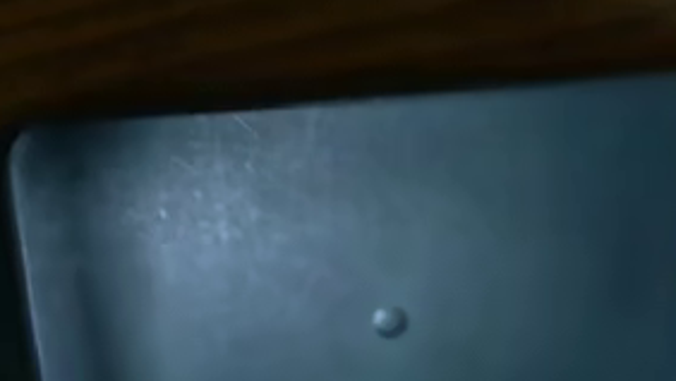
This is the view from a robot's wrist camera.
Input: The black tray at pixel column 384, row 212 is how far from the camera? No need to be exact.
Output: Maybe 173 millimeters.
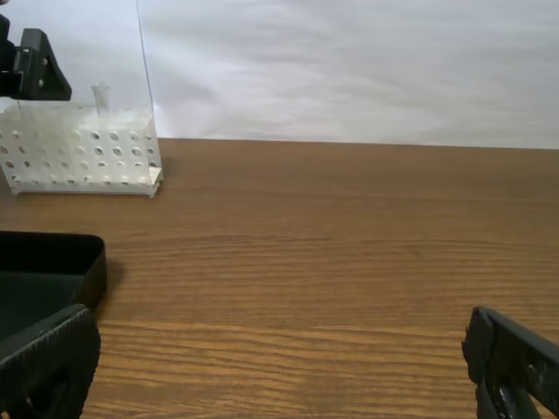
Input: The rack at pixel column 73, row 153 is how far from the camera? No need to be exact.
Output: Maybe 441 millimeters.
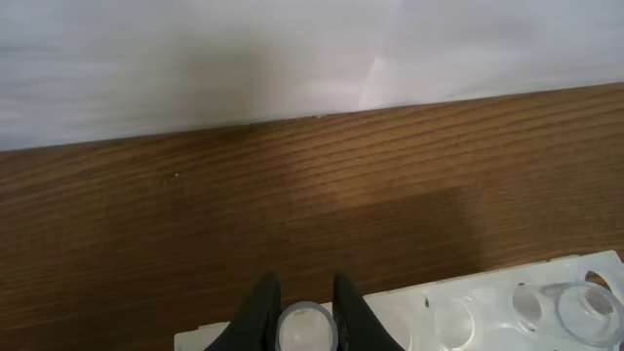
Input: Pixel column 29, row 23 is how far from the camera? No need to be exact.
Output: Maybe 152 millimeters.
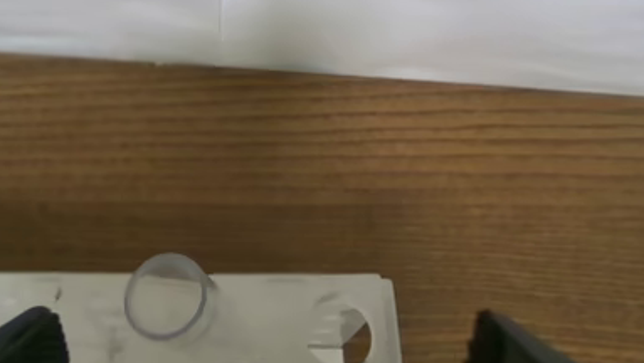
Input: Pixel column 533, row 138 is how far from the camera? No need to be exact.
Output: Maybe 297 millimeters.
